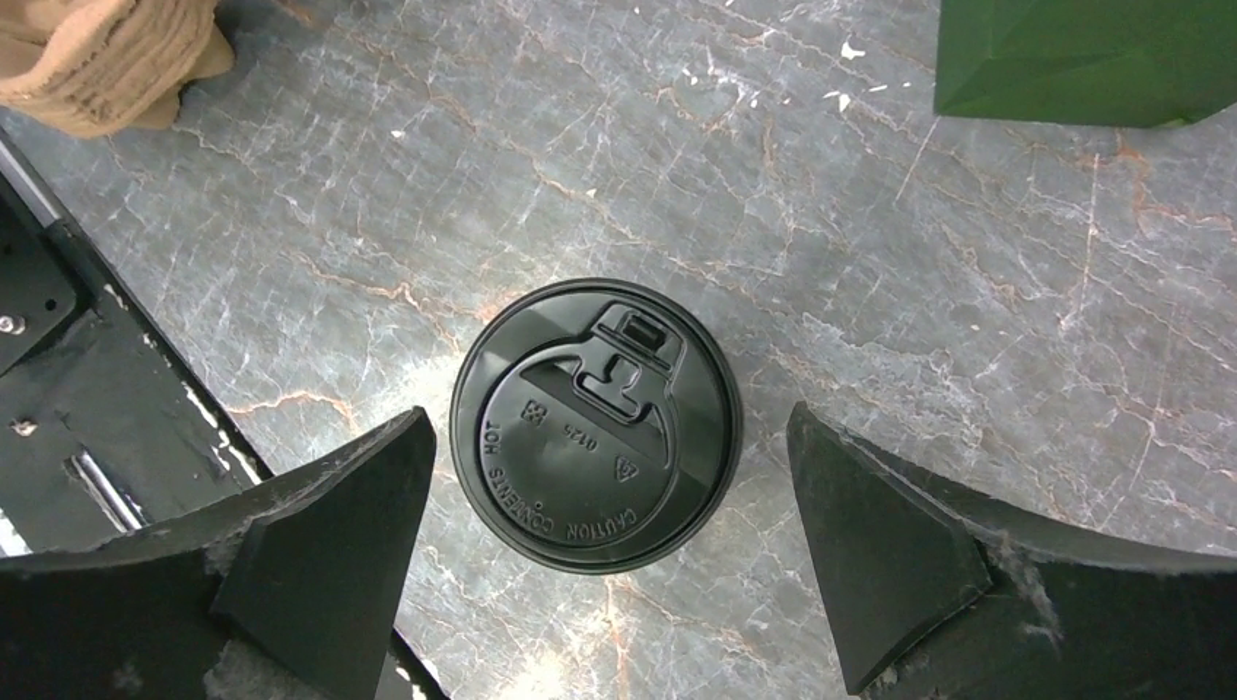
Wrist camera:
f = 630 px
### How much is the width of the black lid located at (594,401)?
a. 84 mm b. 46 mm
a.

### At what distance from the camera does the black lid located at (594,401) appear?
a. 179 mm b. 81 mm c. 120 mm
a.

